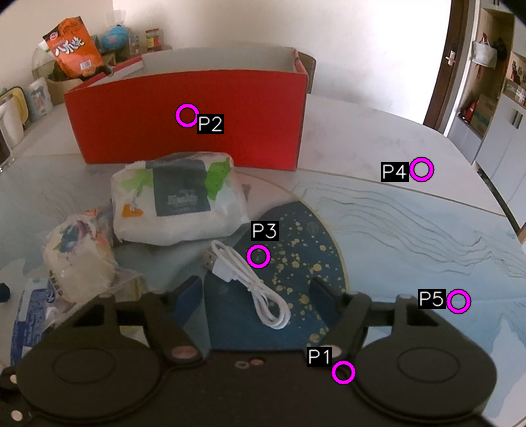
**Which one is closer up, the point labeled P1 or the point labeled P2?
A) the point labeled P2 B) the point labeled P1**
B

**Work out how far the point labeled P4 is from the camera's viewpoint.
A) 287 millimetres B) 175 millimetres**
A

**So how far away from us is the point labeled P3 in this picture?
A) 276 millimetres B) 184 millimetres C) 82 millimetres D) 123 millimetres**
B

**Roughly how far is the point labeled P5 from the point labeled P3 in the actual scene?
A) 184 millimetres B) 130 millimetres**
A

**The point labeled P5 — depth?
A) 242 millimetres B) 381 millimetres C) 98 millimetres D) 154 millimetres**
D

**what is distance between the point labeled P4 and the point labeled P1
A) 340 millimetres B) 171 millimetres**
A

